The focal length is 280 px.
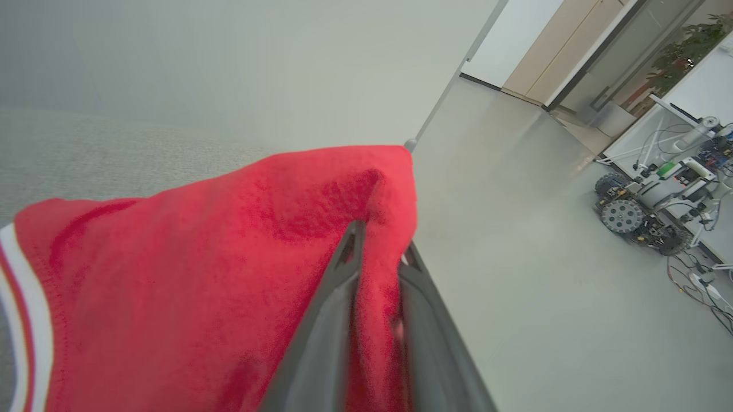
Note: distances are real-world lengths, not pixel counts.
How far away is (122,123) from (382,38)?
0.514 meters

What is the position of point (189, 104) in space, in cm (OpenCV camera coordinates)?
(-36.5, -20.5, 58.0)

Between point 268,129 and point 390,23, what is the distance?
1.195ft

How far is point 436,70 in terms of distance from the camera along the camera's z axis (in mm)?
720

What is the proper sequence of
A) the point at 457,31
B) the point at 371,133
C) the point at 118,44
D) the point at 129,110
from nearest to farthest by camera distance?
the point at 118,44 < the point at 129,110 < the point at 457,31 < the point at 371,133

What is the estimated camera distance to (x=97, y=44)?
1.491ft

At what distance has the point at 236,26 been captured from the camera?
50.9 cm

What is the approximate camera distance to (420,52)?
2.200 ft

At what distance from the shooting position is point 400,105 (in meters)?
0.765

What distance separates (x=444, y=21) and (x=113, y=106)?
711mm

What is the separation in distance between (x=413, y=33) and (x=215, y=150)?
51.5cm

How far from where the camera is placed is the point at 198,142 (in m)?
0.346

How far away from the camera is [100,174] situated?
252 mm

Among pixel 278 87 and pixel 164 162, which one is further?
pixel 278 87

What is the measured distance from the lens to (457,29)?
65.6cm

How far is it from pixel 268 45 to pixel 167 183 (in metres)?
0.400

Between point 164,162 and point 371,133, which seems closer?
point 164,162

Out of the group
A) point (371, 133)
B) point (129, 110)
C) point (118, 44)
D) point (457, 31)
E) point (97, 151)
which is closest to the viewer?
point (97, 151)

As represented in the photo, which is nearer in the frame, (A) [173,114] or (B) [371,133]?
(A) [173,114]

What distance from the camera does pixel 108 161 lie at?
26.6 centimetres

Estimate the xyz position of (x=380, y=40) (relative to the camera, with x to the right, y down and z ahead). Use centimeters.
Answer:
(3.4, -35.8, 61.7)

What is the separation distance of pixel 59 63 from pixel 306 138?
47.2cm

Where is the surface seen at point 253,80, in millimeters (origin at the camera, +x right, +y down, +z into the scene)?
(-234, -258, 592)
